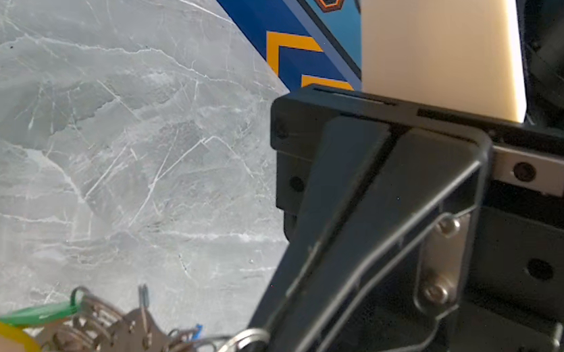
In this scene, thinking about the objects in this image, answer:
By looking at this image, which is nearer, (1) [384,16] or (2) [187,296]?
(1) [384,16]

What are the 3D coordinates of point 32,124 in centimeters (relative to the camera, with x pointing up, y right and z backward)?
(3.6, -18.4, -31.6)

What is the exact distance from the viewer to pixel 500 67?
13.5 cm

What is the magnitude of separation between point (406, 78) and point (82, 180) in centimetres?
26.1

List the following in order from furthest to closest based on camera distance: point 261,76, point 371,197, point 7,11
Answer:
1. point 261,76
2. point 7,11
3. point 371,197

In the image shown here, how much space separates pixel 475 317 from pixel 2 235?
0.857ft

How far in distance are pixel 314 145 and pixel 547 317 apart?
0.273ft

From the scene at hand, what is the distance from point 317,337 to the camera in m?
0.103

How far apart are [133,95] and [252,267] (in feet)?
0.606

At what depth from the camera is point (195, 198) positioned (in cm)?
40.9

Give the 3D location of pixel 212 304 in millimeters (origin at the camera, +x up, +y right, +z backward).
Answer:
(-94, -58, -371)

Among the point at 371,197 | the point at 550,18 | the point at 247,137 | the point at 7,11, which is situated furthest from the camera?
the point at 247,137

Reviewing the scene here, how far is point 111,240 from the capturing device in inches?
12.80

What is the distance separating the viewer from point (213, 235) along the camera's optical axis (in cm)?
40.5

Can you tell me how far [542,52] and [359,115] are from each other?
0.088m

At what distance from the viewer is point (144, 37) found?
0.455 metres

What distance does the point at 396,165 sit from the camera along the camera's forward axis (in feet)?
0.420

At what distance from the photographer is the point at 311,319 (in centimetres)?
10.2

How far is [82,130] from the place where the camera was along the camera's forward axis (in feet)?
1.139

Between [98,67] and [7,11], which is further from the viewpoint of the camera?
[98,67]

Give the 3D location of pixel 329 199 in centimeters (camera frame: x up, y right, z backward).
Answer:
(-0.5, 1.2, -12.3)
